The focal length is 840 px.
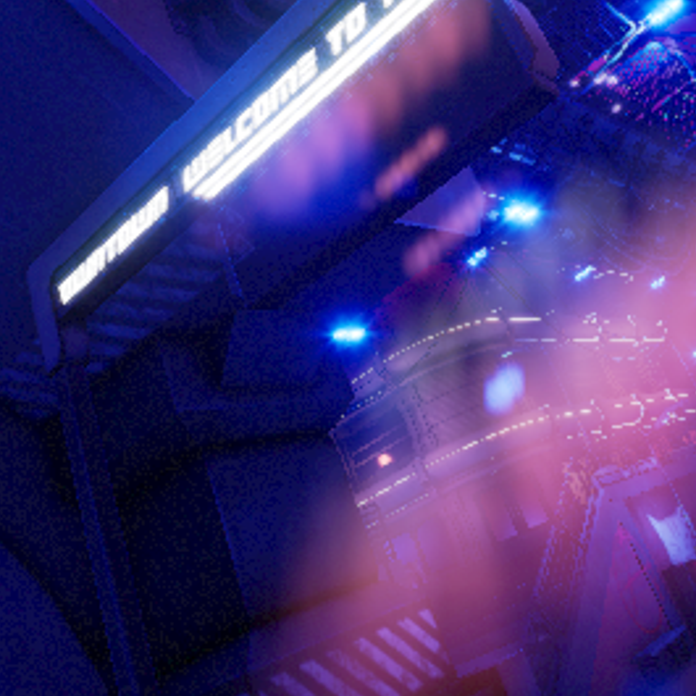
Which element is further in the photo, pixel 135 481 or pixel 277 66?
pixel 135 481

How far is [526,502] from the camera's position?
35.5 metres

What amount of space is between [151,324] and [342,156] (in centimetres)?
494

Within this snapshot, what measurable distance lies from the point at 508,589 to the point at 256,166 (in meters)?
22.5

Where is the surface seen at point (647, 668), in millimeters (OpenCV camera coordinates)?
(7331, 7495, 21468)

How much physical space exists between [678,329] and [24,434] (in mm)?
47904

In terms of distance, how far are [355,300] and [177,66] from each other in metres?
4.29

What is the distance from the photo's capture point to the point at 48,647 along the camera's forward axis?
8.88 meters

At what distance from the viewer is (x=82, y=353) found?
7315mm

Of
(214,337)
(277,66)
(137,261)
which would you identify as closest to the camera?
(277,66)

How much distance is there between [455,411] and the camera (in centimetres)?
3611

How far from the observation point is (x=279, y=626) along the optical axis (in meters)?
9.49

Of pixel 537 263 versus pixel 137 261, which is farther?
pixel 537 263

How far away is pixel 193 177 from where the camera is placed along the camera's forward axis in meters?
6.21

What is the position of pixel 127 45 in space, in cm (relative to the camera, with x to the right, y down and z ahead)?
(-196, -273, 736)

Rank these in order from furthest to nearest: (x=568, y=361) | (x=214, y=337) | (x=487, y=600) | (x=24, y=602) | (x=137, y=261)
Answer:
(x=568, y=361) → (x=487, y=600) → (x=214, y=337) → (x=24, y=602) → (x=137, y=261)

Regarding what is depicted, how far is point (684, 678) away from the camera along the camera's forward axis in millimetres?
20769

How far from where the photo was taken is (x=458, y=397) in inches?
1424

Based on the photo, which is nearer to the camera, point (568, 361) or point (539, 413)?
point (539, 413)

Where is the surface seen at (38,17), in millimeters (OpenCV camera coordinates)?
(-2782, -3016, 7450)

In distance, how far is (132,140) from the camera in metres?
8.07

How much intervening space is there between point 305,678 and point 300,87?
617cm

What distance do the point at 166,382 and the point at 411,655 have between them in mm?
4163
